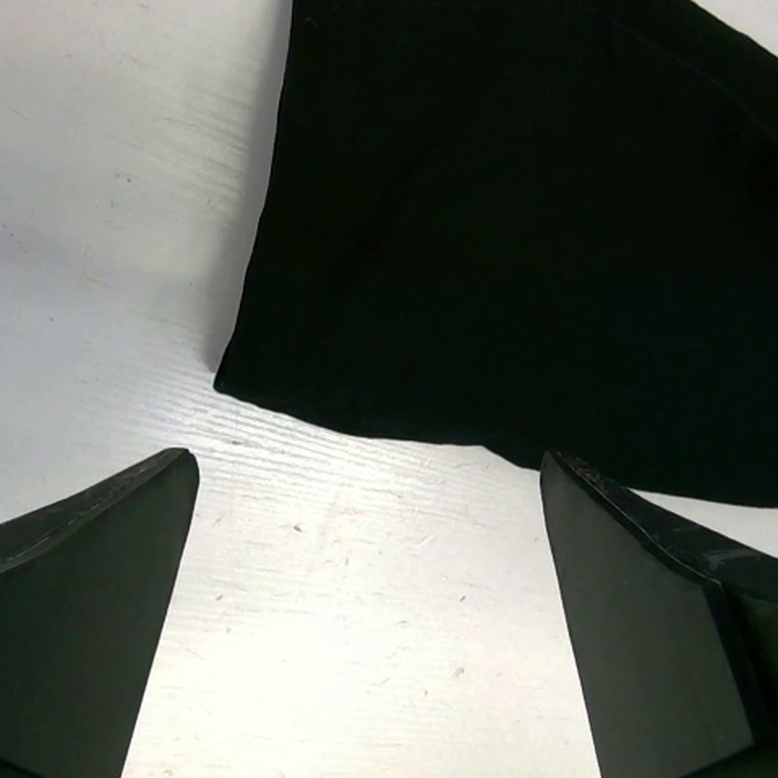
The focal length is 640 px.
Does the hand's line of travel pass the black fabric at (571, 226) at a distance of 1.3 inches or less? Write 1 for yes and 0 for no.
0
Teleop check — nudging the hand 10 inches forward, would it still be short of the black fabric at (571, 226)? Write 1 for yes and 0 for no.
0
